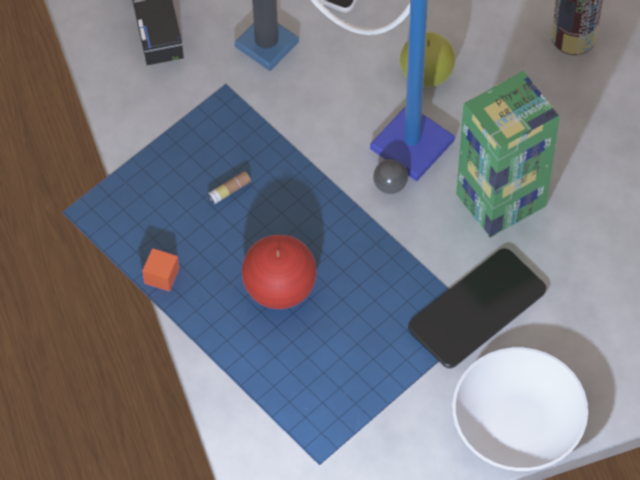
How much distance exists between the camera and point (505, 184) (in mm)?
2561

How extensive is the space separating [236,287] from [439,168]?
0.275 metres

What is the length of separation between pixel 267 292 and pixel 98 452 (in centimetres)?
104.8

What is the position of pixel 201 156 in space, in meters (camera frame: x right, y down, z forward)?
(-0.136, -0.096, 2.709)

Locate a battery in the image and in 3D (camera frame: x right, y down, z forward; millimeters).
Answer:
(229, 187), at (-103, -59, 2673)

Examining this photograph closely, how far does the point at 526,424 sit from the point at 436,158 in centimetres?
34.3

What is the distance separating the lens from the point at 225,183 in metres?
2.677

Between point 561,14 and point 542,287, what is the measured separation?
0.326 meters

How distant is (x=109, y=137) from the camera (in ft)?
8.934

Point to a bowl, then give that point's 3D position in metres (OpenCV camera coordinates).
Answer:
(520,409), at (0.217, 0.183, 2.550)

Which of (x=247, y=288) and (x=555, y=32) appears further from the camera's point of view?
(x=555, y=32)

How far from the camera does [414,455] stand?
8.300 ft

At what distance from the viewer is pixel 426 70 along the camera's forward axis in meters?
2.706

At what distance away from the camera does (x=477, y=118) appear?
8.203ft

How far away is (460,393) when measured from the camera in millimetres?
2530

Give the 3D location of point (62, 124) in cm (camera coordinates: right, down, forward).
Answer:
(-41.6, -18.7, 381.4)

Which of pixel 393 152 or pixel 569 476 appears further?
pixel 569 476

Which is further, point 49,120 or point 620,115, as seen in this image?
point 49,120

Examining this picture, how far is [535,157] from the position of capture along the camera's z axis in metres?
2.550
